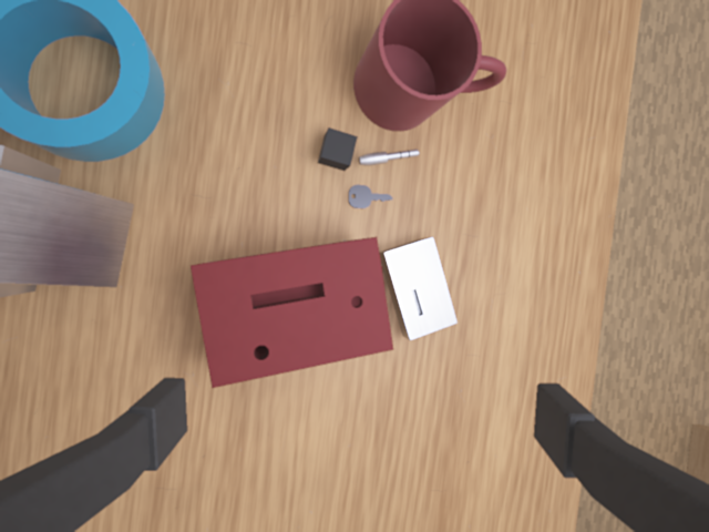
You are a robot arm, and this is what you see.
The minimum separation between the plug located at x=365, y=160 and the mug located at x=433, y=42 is 1.7 centimetres.
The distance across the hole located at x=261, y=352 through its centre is 1.0 centimetres.
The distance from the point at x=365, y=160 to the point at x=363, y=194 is 2.9 centimetres.
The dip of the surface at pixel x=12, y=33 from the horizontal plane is 90°.
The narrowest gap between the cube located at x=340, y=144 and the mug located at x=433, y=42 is 2.7 centimetres.
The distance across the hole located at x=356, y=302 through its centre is 0.9 centimetres.
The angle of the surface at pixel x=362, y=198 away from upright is 90°.
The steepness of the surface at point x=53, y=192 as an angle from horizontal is 59°.
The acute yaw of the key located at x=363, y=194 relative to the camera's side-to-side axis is 2°.
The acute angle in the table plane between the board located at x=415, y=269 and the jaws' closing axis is 72°.
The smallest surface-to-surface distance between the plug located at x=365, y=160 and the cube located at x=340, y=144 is 0.8 centimetres.
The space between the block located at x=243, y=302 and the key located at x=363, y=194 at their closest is 2.7 centimetres.
